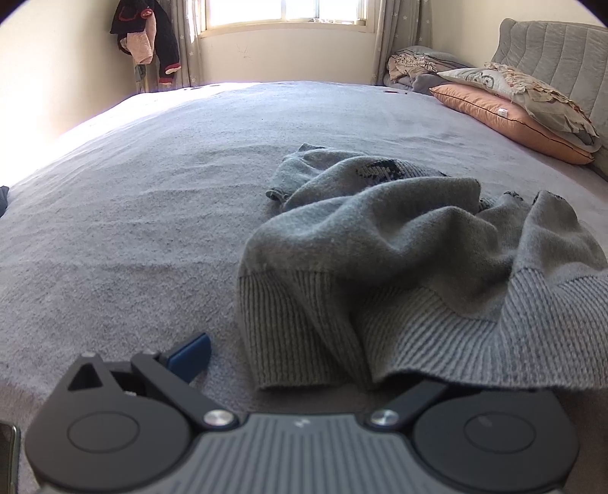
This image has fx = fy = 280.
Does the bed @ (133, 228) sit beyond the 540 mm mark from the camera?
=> no
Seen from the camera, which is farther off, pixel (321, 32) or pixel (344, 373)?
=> pixel (321, 32)
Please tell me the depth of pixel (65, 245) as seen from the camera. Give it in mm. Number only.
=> 214
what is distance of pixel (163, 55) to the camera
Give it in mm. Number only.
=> 1604
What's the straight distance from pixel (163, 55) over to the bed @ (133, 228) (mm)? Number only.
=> 2369
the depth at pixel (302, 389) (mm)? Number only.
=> 130
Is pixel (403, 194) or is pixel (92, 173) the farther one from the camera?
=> pixel (92, 173)
